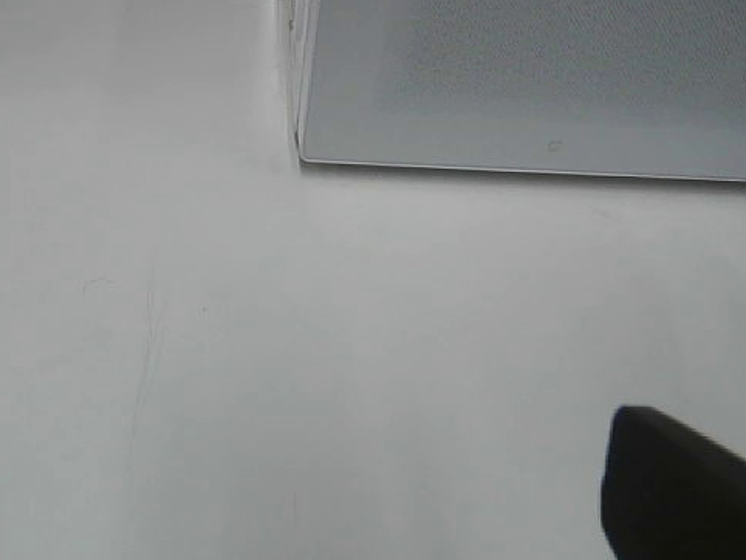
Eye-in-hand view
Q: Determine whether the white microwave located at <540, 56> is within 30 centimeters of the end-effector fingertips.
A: nope
